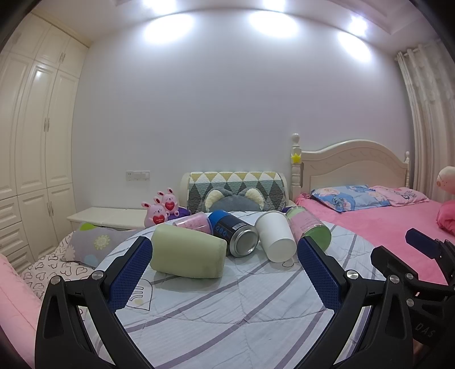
will need to grip the white paper cup at (x=275, y=237), how wide is it
5.7 centimetres
What distance separates the patterned cushion from the camera?
I'd estimate 116.2 centimetres.
From the camera's point of view, which is nearer: the white paper cup at (x=275, y=237) or the striped quilt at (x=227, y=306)?
It looks like the striped quilt is nearer.
